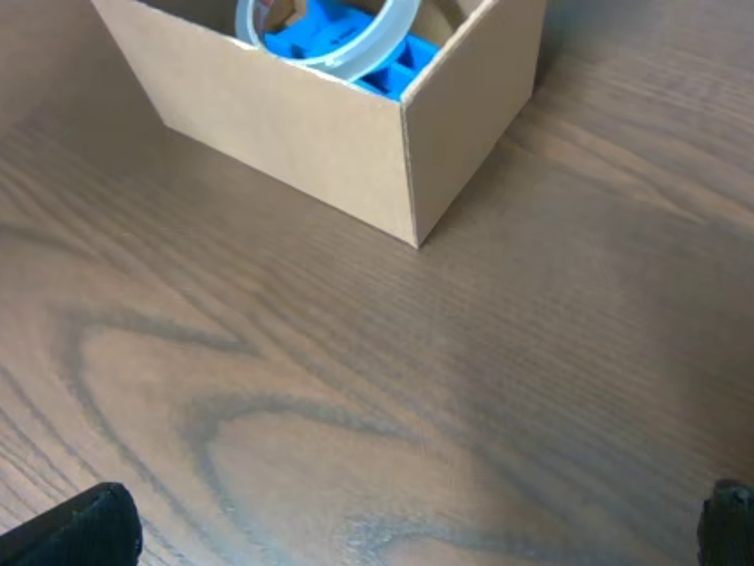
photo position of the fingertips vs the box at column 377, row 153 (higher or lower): Lower.
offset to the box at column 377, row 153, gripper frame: Left by 2 cm; up by 3 cm; forward by 20 cm.
